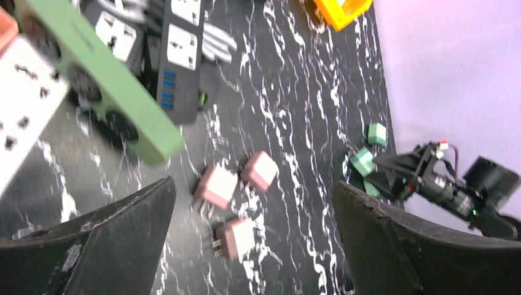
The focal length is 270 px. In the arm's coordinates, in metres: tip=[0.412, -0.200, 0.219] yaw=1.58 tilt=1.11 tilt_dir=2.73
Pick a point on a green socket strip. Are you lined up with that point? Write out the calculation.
Green socket strip: at (104, 86)
Spot straight below the gripper: (140, 176)
Gap right in the picture ≈ -0.055 m
Gap up in the picture ≈ 0.075 m
Picture right, in the arm's axes = (cos(yaw), sin(yaw)) = (cos(1.58), sin(1.58)) = (-0.009, 1.000)
Picture up, in the arm's axes = (-sin(yaw), cos(yaw)) = (-1.000, -0.009)
Move = gap right · picture right + gap up · picture up = -0.055 · (-0.009, 1.000) + 0.075 · (-1.000, -0.009) = (-0.075, -0.056) m
New position = tip + move = (0.412, -0.200) + (-0.075, -0.056) = (0.337, -0.256) m
Distance to move = √((-0.075)² + (-0.056)²) = 0.094 m
Lined up (within 0.02 m)? 0.094 ≥ 0.02, so no
